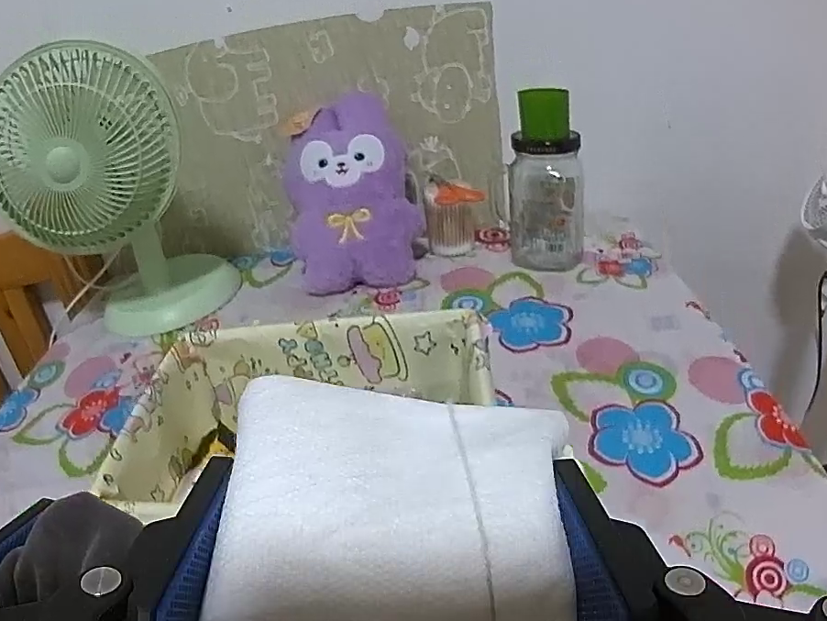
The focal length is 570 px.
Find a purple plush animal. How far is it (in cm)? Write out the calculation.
Location: (353, 232)
Opposite edges: (289, 199), (403, 185)
Size in pixels = sqrt((403 - 289)**2 + (199 - 185)**2) = 115 px
True size ~ 12.3 cm
Distance = focal length * true size / size in pixels = 570 * 12.3 / 115 = 61.0 cm
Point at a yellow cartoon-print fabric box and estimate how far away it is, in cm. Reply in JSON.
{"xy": [435, 356], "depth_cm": 35.0}
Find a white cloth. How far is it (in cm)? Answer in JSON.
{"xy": [348, 505], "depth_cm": 9.7}
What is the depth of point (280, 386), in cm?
12.6
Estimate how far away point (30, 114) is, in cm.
40.7
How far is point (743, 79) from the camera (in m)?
0.588
